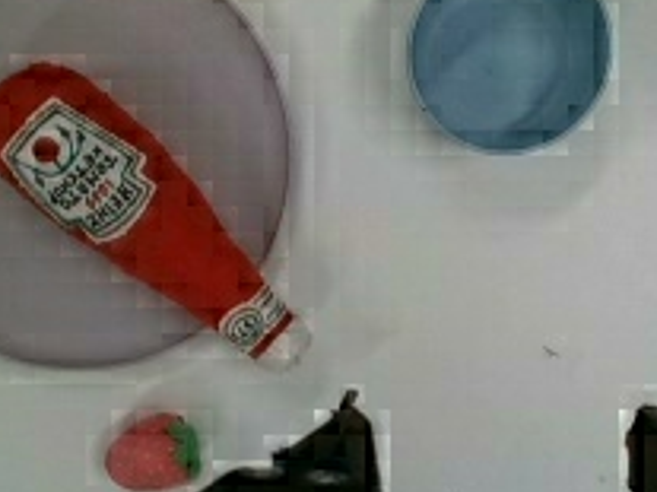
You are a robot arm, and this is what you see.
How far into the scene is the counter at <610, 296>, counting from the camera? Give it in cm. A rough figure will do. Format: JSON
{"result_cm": 58}
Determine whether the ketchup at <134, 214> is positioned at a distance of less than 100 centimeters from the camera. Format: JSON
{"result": true}
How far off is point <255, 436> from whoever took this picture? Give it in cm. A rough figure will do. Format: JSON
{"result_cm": 57}
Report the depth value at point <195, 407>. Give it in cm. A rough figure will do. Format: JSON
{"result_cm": 57}
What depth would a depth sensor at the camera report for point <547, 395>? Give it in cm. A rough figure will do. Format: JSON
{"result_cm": 58}
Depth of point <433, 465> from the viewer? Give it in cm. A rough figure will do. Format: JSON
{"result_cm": 57}
